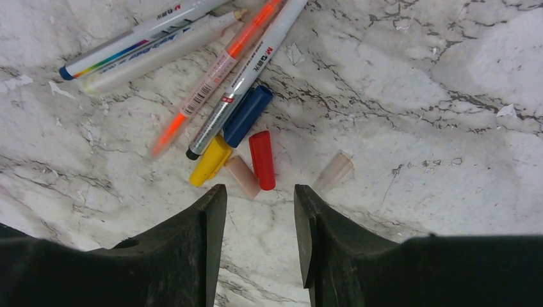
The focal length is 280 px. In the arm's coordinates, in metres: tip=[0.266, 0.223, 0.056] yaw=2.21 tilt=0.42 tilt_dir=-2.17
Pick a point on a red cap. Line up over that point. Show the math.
Red cap: at (259, 141)
Going straight down, the gripper lands at: (270, 158)
Gap right in the image: about -0.006 m
Gap up in the image: about 0.013 m
Image right, in the arm's axes = (cos(yaw), sin(yaw)) = (cos(2.21), sin(2.21)) = (-0.597, 0.803)
Image up, in the arm's axes = (-sin(yaw), cos(yaw)) = (-0.803, -0.597)
Move = gap right * image right + gap up * image up = -0.006 * (-0.597, 0.803) + 0.013 * (-0.803, -0.597) = (-0.007, -0.013) m
Target = tip + move = (0.266, 0.223) + (-0.007, -0.013) = (0.259, 0.210) m
Length of the move = sqrt((-0.007)^2 + (-0.013)^2) = 0.015 m
Already lined up (within 0.02 m)? 0.015 < 0.02, so yes
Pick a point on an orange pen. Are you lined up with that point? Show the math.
Orange pen: at (251, 31)
Going straight down, the gripper lands at: (270, 158)
Gap right in the image: about -0.008 m
Gap up in the image: about 0.076 m
Image right, in the arm's axes = (cos(yaw), sin(yaw)) = (cos(2.21), sin(2.21)) = (-0.597, 0.803)
Image up, in the arm's axes = (-sin(yaw), cos(yaw)) = (-0.803, -0.597)
Move = gap right * image right + gap up * image up = -0.008 * (-0.597, 0.803) + 0.076 * (-0.803, -0.597) = (-0.056, -0.052) m
Target = tip + move = (0.266, 0.223) + (-0.056, -0.052) = (0.210, 0.171) m
Length of the move = sqrt((-0.056)^2 + (-0.052)^2) = 0.076 m
Lined up (within 0.02 m)? 0.076 >= 0.02, so no
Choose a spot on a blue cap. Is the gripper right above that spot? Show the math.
Blue cap: at (240, 121)
Going straight down, the gripper lands at: (270, 158)
Gap right in the image: about -0.017 m
Gap up in the image: about 0.025 m
Image right, in the arm's axes = (cos(yaw), sin(yaw)) = (cos(2.21), sin(2.21)) = (-0.597, 0.803)
Image up, in the arm's axes = (-sin(yaw), cos(yaw)) = (-0.803, -0.597)
Move = gap right * image right + gap up * image up = -0.017 * (-0.597, 0.803) + 0.025 * (-0.803, -0.597) = (-0.010, -0.029) m
Target = tip + move = (0.266, 0.223) + (-0.010, -0.029) = (0.256, 0.194) m
Length of the move = sqrt((-0.010)^2 + (-0.029)^2) = 0.031 m
Lined up (within 0.02 m)? 0.031 >= 0.02, so no
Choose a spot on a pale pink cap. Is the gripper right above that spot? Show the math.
Pale pink cap: at (236, 166)
Going straight down, the gripper lands at: (270, 158)
Gap right in the image: about -0.022 m
Gap up in the image: about -0.007 m
Image right, in the arm's axes = (cos(yaw), sin(yaw)) = (cos(2.21), sin(2.21)) = (-0.597, 0.803)
Image up, in the arm's axes = (-sin(yaw), cos(yaw)) = (-0.803, -0.597)
Move = gap right * image right + gap up * image up = -0.022 * (-0.597, 0.803) + (-0.007) * (-0.803, -0.597) = (0.019, -0.013) m
Target = tip + move = (0.266, 0.223) + (0.019, -0.013) = (0.285, 0.210) m
Length of the move = sqrt(0.019^2 + (-0.013)^2) = 0.023 m
Lined up (within 0.02 m)? 0.023 >= 0.02, so no
